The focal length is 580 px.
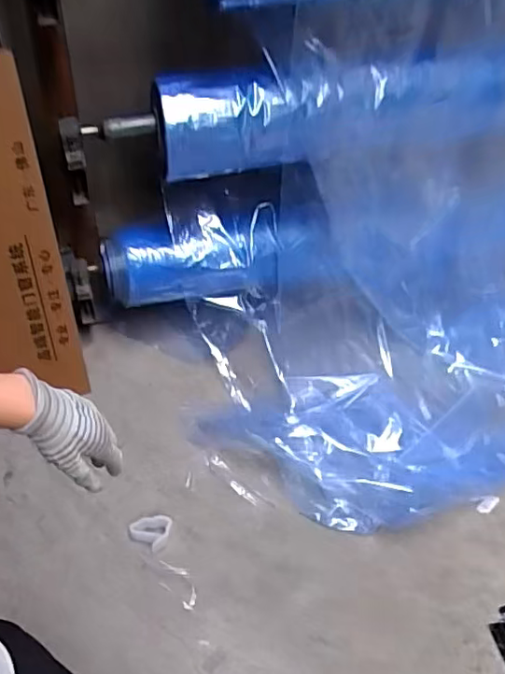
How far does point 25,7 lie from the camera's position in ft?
4.186

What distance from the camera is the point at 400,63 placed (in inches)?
62.21

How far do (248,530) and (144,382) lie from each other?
59.1cm

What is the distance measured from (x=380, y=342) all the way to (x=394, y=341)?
71mm

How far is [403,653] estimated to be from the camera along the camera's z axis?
1.329m

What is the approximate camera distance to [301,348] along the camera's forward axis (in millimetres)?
1858

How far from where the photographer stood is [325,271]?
70.49 inches

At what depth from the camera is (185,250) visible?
1.733 meters

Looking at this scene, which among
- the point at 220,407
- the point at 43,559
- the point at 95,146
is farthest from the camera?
the point at 220,407

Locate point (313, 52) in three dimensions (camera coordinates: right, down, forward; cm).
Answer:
(12.2, -63.6, 153.8)

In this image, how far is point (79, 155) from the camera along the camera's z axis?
1466 mm

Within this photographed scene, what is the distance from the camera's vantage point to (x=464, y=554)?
1511 mm

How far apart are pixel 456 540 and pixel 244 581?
566 mm

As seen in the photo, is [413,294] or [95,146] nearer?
[95,146]

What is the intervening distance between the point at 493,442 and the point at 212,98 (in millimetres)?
1204

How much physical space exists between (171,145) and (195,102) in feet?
0.371

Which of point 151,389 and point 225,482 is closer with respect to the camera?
point 225,482

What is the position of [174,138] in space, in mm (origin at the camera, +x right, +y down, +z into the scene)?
(-198, -458, 1486)

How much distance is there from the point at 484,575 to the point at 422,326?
2.660 feet

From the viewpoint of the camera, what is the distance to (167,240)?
173.4 cm

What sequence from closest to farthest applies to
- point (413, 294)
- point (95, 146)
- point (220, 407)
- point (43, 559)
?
1. point (43, 559)
2. point (95, 146)
3. point (220, 407)
4. point (413, 294)

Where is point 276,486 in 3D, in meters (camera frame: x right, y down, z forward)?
(0.066, 0.417, 1.579)

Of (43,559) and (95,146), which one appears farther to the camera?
(95,146)
